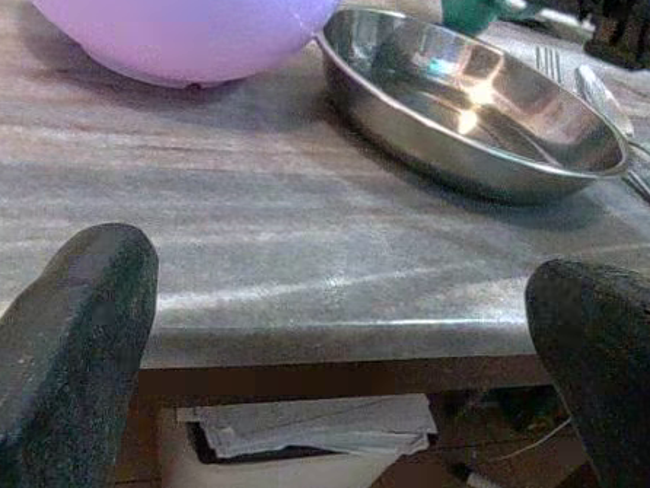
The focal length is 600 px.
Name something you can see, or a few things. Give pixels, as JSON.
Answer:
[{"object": "spoon", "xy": [611, 107]}]

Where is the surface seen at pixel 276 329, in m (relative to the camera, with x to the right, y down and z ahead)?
(-0.013, 0.023, 0.157)

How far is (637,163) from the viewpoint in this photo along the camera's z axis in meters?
0.35

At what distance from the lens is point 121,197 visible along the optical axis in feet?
0.56

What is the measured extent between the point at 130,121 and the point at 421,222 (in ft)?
0.36

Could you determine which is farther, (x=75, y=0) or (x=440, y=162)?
(x=440, y=162)

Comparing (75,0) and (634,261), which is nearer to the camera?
(75,0)

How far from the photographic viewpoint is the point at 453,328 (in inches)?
7.17

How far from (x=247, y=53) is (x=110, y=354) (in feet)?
0.51

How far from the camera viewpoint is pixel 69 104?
0.20m

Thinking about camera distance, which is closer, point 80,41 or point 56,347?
point 56,347

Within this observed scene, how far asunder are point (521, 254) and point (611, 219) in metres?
0.08

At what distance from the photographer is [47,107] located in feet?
0.63

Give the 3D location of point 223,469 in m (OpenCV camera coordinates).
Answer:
(-0.124, 0.276, 0.727)

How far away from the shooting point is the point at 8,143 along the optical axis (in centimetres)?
17.2

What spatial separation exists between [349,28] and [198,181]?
137mm

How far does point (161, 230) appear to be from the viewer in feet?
0.55

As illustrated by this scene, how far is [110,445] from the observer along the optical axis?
7.6cm
